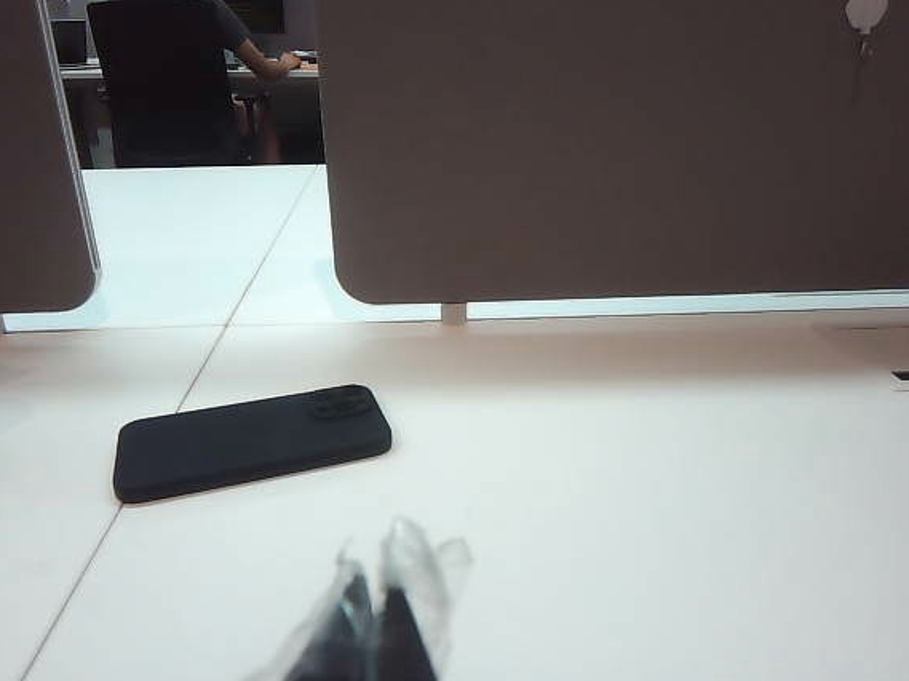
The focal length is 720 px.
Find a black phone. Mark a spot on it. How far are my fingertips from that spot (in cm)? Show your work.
Where the fingertips would meet: at (372, 607), depth ≈ 9.5 cm
Black phone: at (190, 451), depth ≈ 43.4 cm
Ahead = object depth - fingertip depth = 43.4 - 9.5 = 33.9 cm
Right of the fingertips ≈ -14.1 cm
Down from the fingertips ≈ 4.3 cm
Total distance = √(ahead² + right² + down²) = √(33.9² + (-14.1)² + 4.3²) = 37.0 cm
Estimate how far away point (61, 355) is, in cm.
58.9
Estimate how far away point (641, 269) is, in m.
0.615
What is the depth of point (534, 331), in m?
0.617
